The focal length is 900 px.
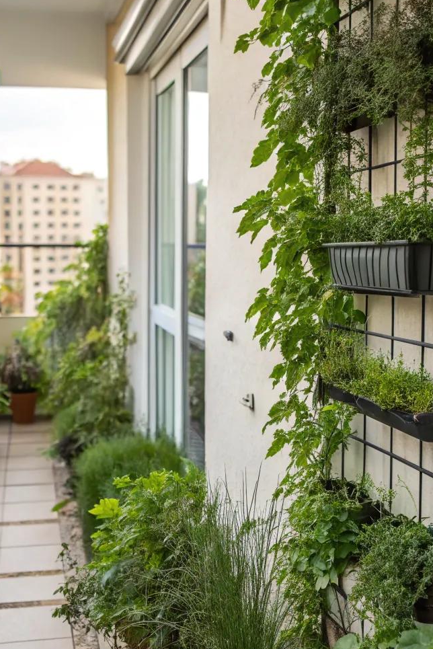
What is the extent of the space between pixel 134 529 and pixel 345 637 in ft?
3.55

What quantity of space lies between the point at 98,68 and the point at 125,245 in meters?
1.62

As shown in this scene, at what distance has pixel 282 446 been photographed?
217 centimetres

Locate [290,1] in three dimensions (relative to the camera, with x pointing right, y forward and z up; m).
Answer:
(0.16, 1.99, 0.71)

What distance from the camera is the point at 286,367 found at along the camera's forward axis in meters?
2.19

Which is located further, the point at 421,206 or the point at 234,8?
the point at 234,8

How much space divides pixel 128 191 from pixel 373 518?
4.22 meters

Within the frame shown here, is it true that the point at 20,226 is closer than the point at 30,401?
No

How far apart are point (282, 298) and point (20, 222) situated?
7799mm

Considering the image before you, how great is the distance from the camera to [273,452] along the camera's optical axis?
2.17 metres

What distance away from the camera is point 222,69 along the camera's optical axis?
3.22 meters

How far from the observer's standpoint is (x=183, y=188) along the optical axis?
4790 millimetres

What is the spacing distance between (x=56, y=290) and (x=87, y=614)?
4888mm

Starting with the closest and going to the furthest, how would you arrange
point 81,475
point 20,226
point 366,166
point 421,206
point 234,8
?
point 421,206
point 366,166
point 234,8
point 81,475
point 20,226

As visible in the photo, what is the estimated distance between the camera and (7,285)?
25.9 ft

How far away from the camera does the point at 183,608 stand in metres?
2.45

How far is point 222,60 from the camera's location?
3.20 m

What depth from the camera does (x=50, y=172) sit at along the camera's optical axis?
32.1 feet

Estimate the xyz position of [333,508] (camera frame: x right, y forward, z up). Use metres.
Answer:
(0.26, 1.99, -0.41)

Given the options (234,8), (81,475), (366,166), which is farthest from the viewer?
(81,475)

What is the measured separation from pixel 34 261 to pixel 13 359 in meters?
1.24

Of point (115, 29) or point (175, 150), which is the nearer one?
point (175, 150)

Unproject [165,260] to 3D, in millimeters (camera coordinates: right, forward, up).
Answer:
(-307, 5432, 385)
